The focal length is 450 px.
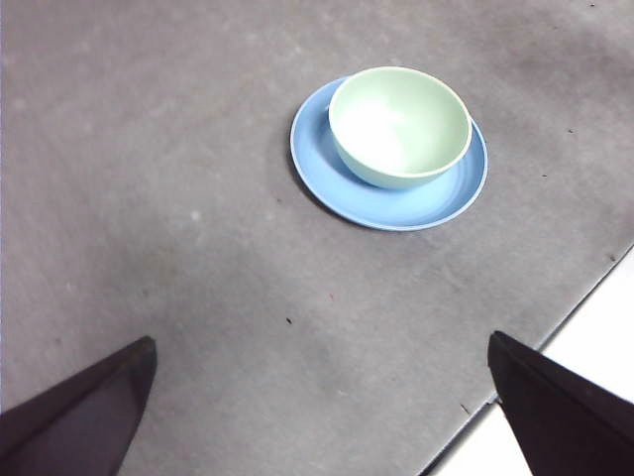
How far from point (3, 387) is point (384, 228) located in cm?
33.0

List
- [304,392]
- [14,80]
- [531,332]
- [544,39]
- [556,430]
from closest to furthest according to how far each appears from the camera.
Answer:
[556,430] < [304,392] < [531,332] < [14,80] < [544,39]

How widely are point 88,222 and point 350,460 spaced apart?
0.304 meters

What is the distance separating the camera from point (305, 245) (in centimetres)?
41.8

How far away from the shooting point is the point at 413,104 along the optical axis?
47.8 cm

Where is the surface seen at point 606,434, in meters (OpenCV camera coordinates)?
(0.048, 0.033, 0.077)

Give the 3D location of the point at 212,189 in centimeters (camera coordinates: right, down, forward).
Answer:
(-10.9, -4.7, 43.9)

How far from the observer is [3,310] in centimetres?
36.7

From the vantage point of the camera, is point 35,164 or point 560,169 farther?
point 560,169

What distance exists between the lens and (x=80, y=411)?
0.295 ft

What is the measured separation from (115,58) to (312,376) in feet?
1.367

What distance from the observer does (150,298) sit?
382mm

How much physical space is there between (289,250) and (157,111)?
0.712ft

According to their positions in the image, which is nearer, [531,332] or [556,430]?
[556,430]

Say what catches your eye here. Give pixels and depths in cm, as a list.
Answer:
- plate (327, 174): 45.4 cm
- bowl (399, 124): 49.5 cm

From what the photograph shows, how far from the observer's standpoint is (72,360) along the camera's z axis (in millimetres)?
353

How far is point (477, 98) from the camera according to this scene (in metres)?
0.532

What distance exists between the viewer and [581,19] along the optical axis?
624 millimetres
